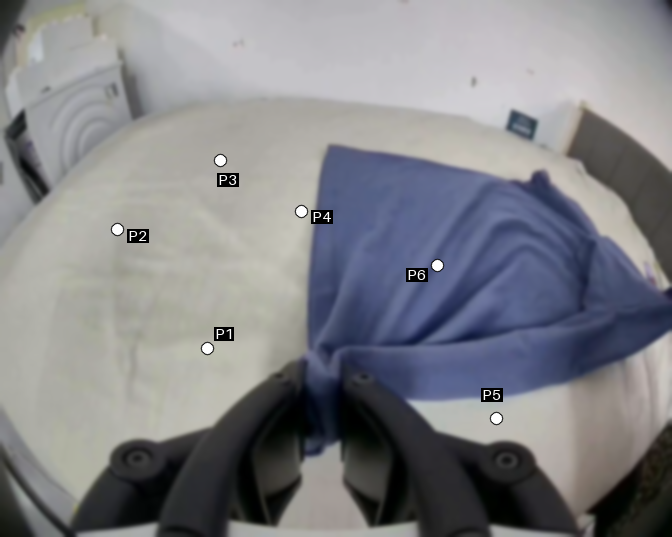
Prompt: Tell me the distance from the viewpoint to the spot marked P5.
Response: 0.148 m

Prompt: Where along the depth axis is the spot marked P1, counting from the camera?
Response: 0.178 m

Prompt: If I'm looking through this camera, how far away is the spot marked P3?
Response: 0.376 m

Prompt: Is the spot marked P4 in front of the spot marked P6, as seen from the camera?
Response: no

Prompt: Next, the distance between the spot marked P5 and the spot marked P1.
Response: 0.250 m

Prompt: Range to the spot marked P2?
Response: 0.256 m

